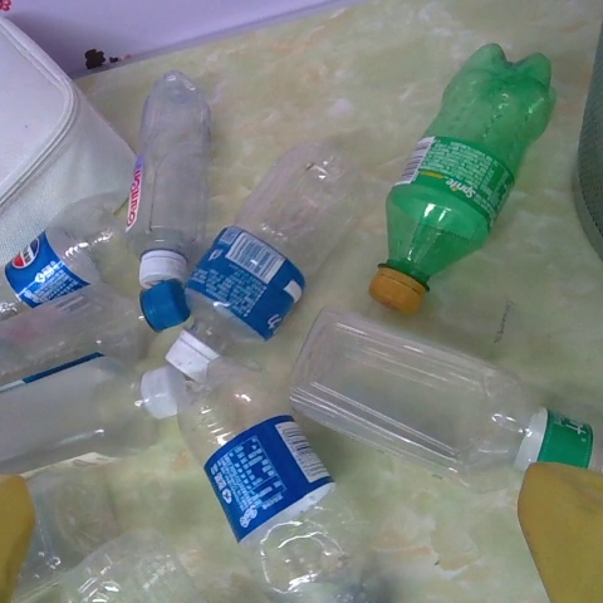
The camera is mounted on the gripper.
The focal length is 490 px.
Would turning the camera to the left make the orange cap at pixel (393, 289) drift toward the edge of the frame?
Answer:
yes
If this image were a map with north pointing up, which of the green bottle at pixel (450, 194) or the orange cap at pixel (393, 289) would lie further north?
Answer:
the green bottle
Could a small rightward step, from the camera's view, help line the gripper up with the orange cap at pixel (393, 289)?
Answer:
yes
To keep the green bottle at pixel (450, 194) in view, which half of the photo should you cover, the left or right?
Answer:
left
